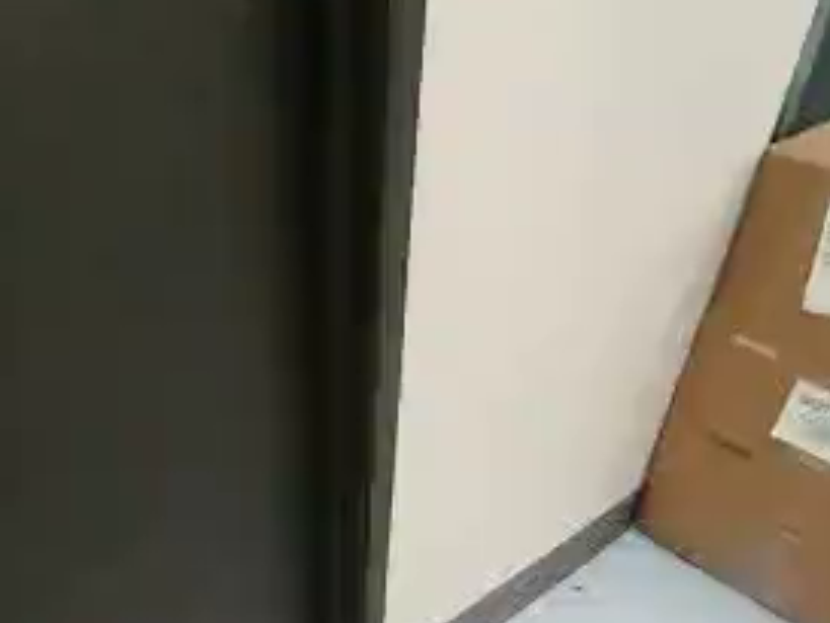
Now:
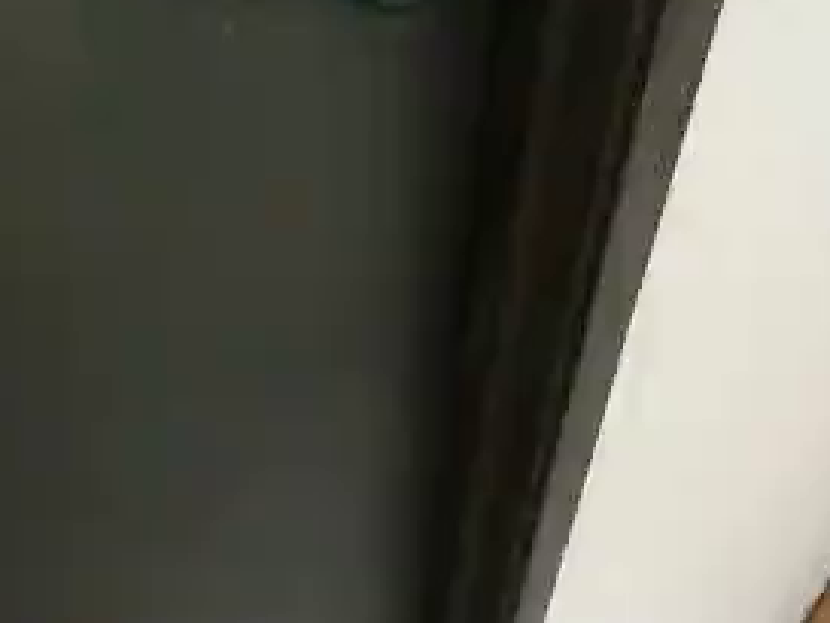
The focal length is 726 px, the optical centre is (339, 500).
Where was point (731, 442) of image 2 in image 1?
[526, 283]
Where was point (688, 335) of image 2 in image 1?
[468, 186]
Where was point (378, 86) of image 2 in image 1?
[231, 4]
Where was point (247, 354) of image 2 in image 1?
[160, 193]
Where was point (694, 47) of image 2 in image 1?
out of view
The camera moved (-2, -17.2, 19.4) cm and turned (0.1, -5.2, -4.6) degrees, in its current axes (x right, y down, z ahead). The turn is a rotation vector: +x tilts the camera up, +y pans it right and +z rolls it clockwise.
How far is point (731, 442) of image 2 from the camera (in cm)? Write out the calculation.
Same point in image 1: (526, 283)
Lens distortion: small
Without the rotation = (526, 283) rotated by (-0.1, 5.2, 4.6) degrees = (615, 297)
Shift in y = 297 − 442 = -145 px
Pixels from centre = 297 − 500 = -203 px
Depth = (focal length × move down − pixels from centre × move ahead) ÷ shift = (726 × (-17.2) − (-203) × 19.4) ÷ (-145) = (-12487.2 − (-3938.2)) ÷ (-145) = -8549 ÷ (-145) = 59.0 cm
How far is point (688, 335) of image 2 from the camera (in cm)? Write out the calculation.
Same point in image 1: (468, 186)
Lens distortion: small
Without the rotation = (468, 186) rotated by (-0.1, 5.2, 4.6) degrees = (563, 195)
Shift in y = 195 − 335 = -140 px
Pixels from centre = 195 − 500 = -305 px
Depth = (focal length × move down − pixels from centre × move ahead) ÷ shift = (726 × (-17.2) − (-305) × 19.4) ÷ (-140) = (-12487.2 − (-5917)) ÷ (-140) = -6570.2 ÷ (-140) = 46.9 cm
